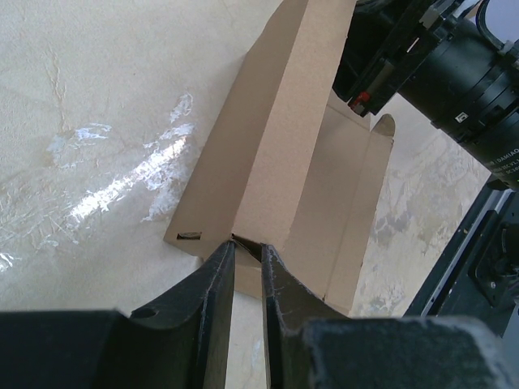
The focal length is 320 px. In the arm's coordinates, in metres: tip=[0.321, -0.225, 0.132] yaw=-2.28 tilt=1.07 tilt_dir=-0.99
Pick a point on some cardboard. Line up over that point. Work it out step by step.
Cardboard: at (255, 188)
Going straight down, the gripper lands at: (247, 249)
Offset right in the picture ≈ 0.002 m
Offset up in the picture ≈ 0.028 m
Picture right, in the arm's axes = (cos(yaw), sin(yaw)) = (cos(-2.28), sin(-2.28)) = (-0.651, -0.759)
Picture up, in the arm's axes = (-sin(yaw), cos(yaw)) = (0.759, -0.651)
Move = offset right × picture right + offset up × picture up = 0.002 × (-0.651, -0.759) + 0.028 × (0.759, -0.651) = (0.020, -0.020) m
New position = tip + move = (0.321, -0.225) + (0.020, -0.020) = (0.341, -0.245) m
Distance to move = √(0.020² + (-0.020)²) = 0.028 m
Lined up before moving (within 0.02 m)? 0.028 ≥ 0.02, so no
